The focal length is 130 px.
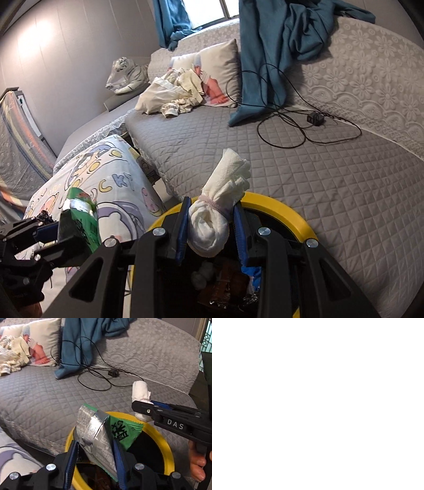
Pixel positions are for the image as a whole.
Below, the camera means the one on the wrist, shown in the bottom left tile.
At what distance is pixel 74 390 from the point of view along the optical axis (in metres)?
0.589

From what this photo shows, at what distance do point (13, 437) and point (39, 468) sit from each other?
1.648 ft

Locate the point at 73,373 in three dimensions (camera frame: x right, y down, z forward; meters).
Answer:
(-0.198, -0.188, 0.736)

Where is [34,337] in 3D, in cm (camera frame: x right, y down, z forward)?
(-50.2, -49.9, 70.7)

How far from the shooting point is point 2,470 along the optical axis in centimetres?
14.6

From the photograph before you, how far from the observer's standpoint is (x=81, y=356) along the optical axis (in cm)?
80.7

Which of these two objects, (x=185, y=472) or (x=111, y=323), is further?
(x=111, y=323)

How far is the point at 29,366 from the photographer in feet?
2.445

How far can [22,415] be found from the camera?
0.452 metres

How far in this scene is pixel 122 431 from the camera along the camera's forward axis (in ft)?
0.414

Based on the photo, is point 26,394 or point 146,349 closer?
point 26,394

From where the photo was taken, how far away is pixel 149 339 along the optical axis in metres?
0.754

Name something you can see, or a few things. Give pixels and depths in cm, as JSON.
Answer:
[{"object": "wrapper", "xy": [100, 435], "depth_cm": 10.6}]

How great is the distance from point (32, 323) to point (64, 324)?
0.271 metres

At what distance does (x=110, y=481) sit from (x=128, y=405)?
1.116 ft

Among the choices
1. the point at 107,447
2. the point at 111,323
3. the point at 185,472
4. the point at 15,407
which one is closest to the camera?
the point at 107,447

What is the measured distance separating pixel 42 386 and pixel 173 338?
2.991 ft

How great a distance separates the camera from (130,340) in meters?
0.774
